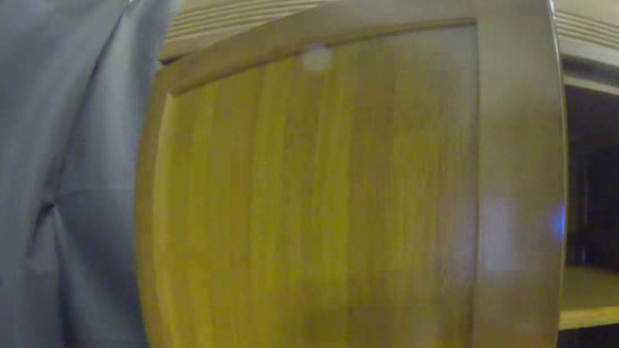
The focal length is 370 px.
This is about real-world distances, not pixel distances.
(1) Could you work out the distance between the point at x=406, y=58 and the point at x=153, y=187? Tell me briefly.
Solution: Around 17.9cm.
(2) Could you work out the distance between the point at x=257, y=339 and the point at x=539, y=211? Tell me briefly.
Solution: Around 15.2cm.
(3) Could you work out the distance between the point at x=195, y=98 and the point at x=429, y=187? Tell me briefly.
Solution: Around 16.7cm.
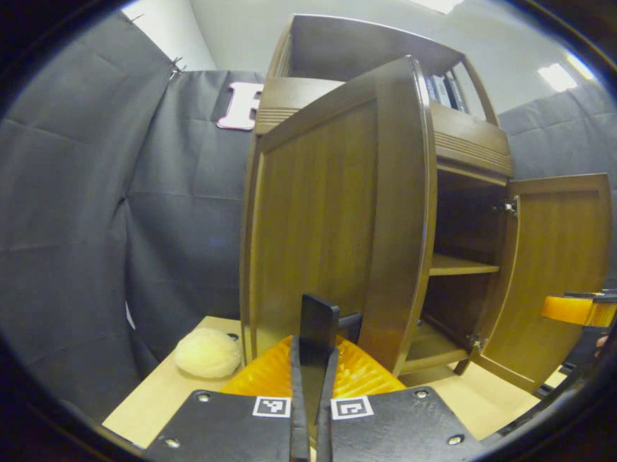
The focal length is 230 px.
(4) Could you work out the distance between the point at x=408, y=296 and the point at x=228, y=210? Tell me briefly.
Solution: Around 86.1cm.
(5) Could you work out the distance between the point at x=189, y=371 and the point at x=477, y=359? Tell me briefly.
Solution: Around 73.1cm.
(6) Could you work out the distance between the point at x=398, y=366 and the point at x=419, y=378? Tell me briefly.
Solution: Around 56.3cm.
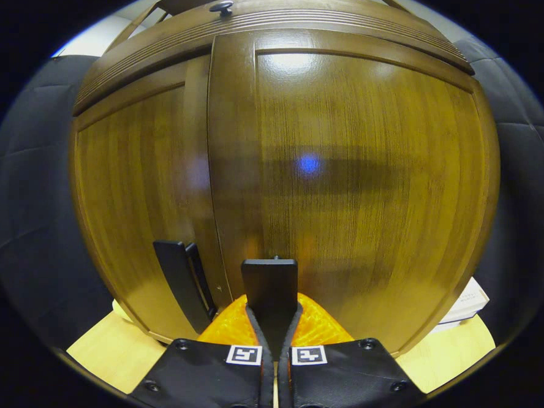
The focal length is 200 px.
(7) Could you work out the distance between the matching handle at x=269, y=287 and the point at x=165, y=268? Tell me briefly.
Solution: Around 9.9cm.
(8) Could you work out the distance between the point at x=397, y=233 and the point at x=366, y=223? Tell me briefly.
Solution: Around 3.3cm.
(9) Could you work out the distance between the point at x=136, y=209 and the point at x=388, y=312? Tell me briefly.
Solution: Around 30.5cm.
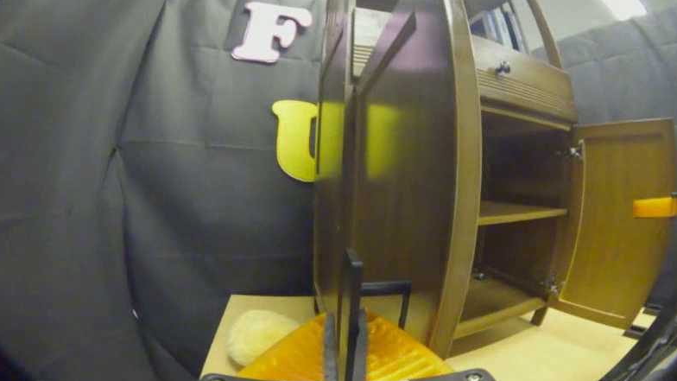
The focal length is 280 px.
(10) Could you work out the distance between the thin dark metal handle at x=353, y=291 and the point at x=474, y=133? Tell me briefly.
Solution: Around 10.3cm.
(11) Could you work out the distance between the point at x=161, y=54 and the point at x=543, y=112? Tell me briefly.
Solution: Around 117.7cm.
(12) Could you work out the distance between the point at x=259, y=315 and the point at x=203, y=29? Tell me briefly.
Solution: Around 109.9cm.
